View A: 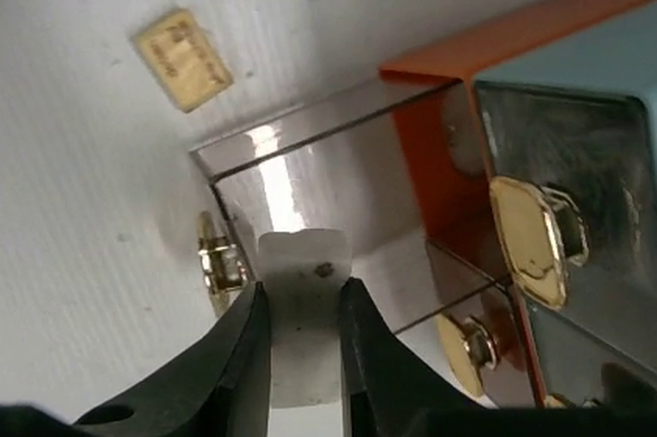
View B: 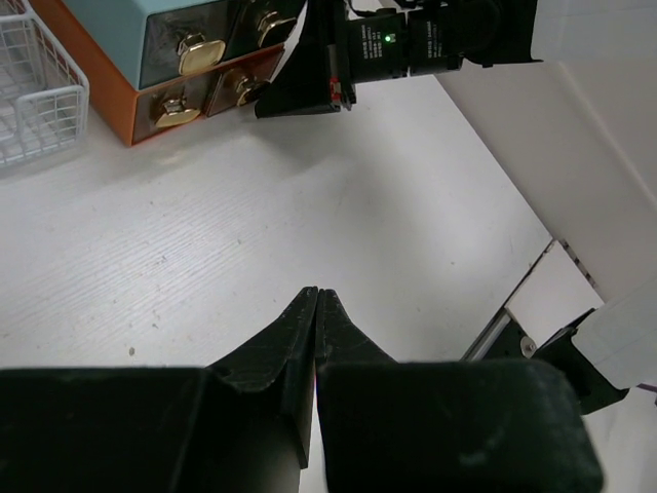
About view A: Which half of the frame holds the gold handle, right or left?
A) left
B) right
B)
